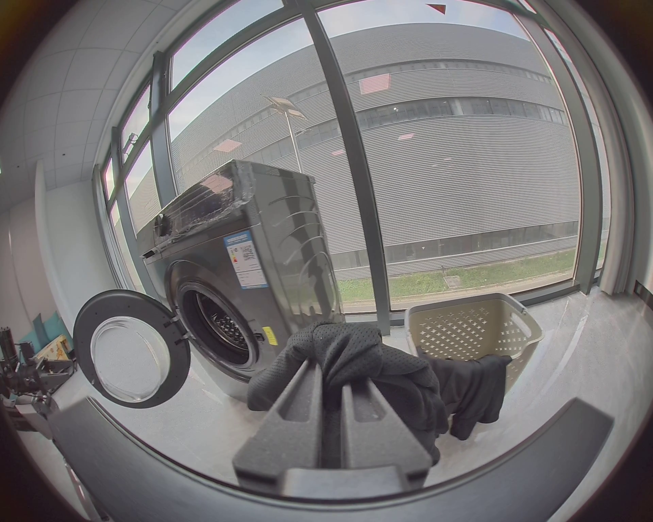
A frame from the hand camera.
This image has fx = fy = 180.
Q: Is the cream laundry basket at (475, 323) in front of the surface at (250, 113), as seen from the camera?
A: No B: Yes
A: B
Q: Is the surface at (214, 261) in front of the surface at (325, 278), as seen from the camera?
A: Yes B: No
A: A
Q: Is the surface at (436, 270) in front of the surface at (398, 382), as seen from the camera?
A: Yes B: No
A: B
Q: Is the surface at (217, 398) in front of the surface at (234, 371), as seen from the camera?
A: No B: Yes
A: A
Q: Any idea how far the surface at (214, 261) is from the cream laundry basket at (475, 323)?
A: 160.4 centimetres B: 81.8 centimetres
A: B
